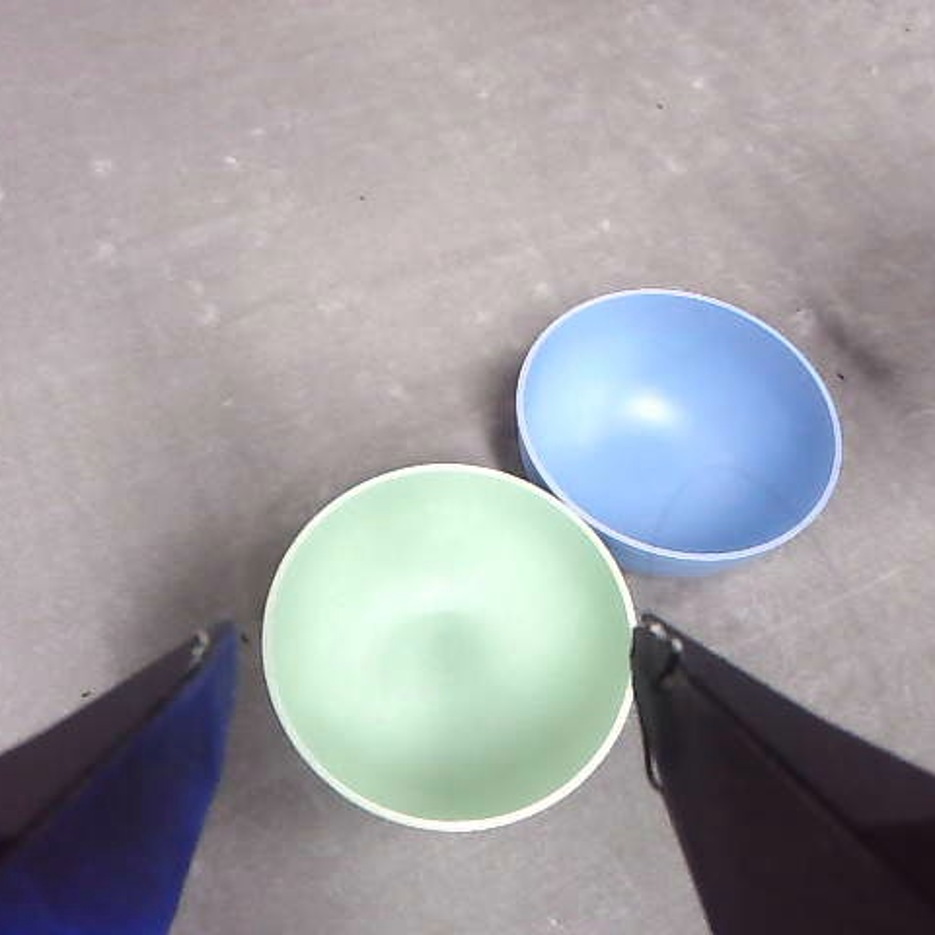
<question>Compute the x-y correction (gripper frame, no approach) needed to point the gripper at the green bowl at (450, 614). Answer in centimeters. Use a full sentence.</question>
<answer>To line the gripper up with the green bowl at (450, 614) in its own frame, it should move 0.6 cm to the right and 14.4 cm down.</answer>
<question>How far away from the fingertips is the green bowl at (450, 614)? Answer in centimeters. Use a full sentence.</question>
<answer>Measured from the fingertips, the green bowl at (450, 614) is 29.7 cm away.</answer>
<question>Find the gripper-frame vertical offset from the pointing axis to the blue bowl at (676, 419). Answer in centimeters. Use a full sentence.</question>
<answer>The up/down move of the end effector in its own frame that lines it up with the blue bowl at (676, 419) is 7.1 cm down.</answer>
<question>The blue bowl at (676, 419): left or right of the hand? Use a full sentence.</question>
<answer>Horizontally, the blue bowl at (676, 419) is offset from the gripper to the right.</answer>
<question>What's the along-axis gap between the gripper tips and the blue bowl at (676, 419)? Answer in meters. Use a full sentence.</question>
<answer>Along the gripper's pointing direction, the blue bowl at (676, 419) lies ahead of the fingertips by 0.344 m.</answer>
